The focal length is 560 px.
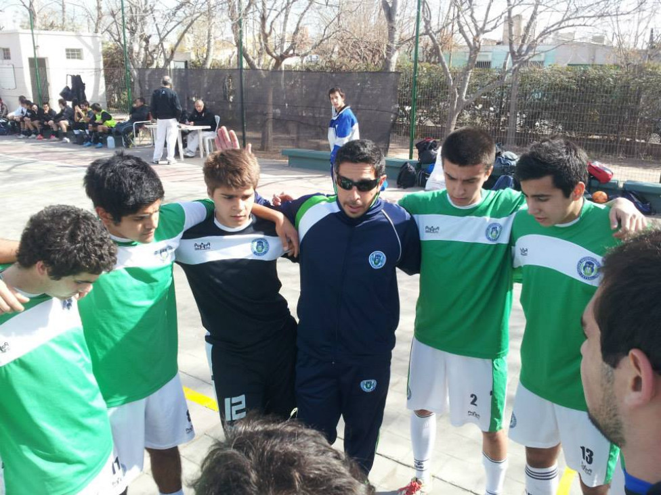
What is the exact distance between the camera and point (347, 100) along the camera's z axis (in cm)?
1358

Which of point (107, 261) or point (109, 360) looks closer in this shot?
point (107, 261)

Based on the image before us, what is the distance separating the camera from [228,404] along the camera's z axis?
2.77 meters

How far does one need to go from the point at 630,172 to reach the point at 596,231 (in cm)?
959

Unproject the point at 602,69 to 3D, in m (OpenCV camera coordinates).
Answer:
(6.28, -4.10, 12.91)

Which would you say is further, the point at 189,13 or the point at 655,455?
the point at 189,13

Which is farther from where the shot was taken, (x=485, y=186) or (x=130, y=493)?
(x=485, y=186)

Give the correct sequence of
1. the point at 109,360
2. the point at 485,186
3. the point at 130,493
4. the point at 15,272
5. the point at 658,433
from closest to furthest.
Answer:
the point at 658,433 < the point at 15,272 < the point at 109,360 < the point at 130,493 < the point at 485,186

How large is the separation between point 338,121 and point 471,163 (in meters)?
8.22

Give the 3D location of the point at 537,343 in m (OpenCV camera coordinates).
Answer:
(0.98, 0.46, 2.65)

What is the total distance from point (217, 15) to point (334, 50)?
14.4 ft

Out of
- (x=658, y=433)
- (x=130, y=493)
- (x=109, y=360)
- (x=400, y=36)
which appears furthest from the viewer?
(x=400, y=36)

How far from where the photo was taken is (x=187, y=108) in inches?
685

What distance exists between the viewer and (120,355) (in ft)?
8.23

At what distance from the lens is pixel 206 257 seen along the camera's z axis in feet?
9.11

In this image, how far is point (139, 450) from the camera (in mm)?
2572

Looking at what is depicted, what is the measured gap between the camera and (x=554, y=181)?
2.55 m

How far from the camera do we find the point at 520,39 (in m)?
12.2

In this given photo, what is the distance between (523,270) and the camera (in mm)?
2729

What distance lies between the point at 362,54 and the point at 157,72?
7.12 metres

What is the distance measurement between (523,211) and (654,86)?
10.9 metres

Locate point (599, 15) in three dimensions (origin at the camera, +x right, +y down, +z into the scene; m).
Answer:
(5.57, -4.81, 11.57)

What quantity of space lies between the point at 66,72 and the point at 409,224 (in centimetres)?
2976
